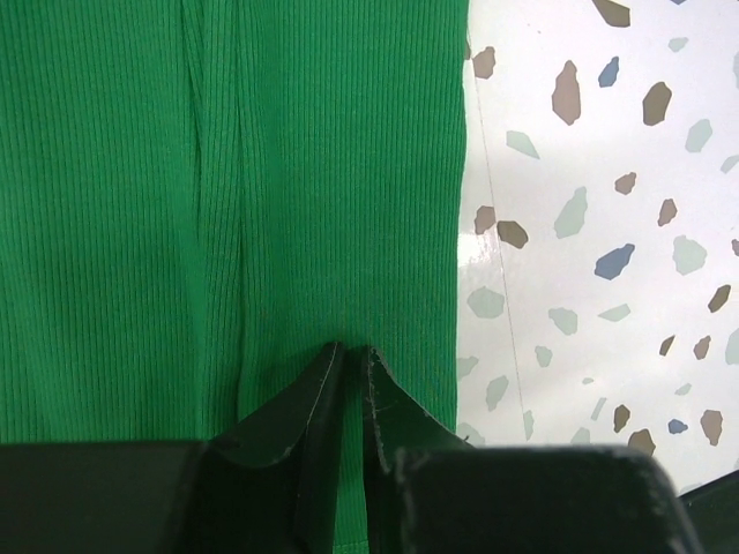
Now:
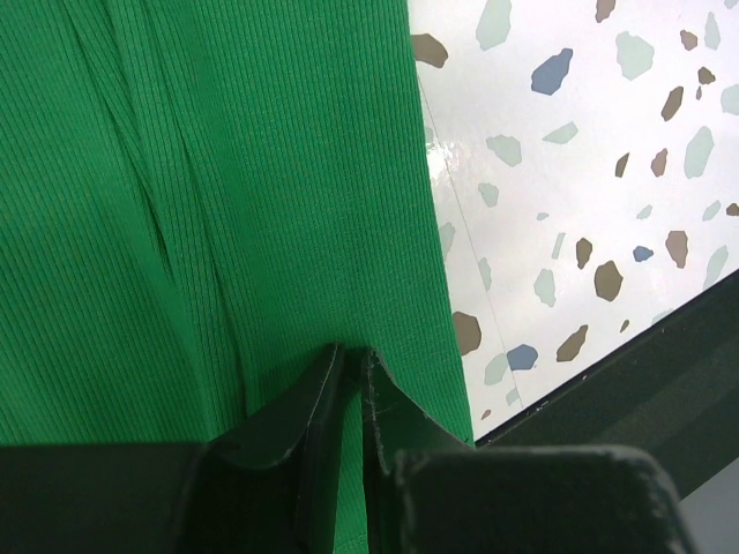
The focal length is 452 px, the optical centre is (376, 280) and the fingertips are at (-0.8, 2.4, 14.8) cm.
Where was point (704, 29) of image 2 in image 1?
out of view
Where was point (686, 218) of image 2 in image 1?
[723, 400]
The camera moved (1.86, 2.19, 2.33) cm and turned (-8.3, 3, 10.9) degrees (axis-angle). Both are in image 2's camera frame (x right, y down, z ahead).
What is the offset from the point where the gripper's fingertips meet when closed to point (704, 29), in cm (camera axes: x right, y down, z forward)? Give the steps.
Same point in image 1: out of view, so can't triangulate
Depth ≈ 17.2 cm
Right of the camera ≈ 12.7 cm
Down from the camera ≈ -9.7 cm
From the fingertips = (right, down, depth) - fingertips = (12.7, -9.7, 17.2) - (-0.8, 2.4, 14.8) = (13.5, -12.1, 2.4) cm
Between the fingers? no
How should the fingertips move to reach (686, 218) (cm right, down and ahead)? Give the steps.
Same point in image 1: (723, 400)
Lens distortion: small
Corrected for the turn = (723, 400) rotated by (8.3, -3, -10.9) degrees = (691, 268)
Parallax in y = 268 - 218 = 50 px
Pixels from centre = 268 - 280 = -12 px
Depth = (focal length × move down - pixels from centre × move ahead) / parallax = (452 × 2.19 - (-12) × 2.33) / 50 = (989.88 - (-27.96)) / 50 = 1017.84 / 50 = 20.4 cm
Right of the camera ≈ 14.2 cm
Down from the camera ≈ -2.8 cm
From the fingertips = (right, down, depth) - fingertips = (14.2, -2.8, 20.4) - (-0.8, 2.4, 14.8) = (15.0, -5.2, 5.6) cm
Between the fingers? no
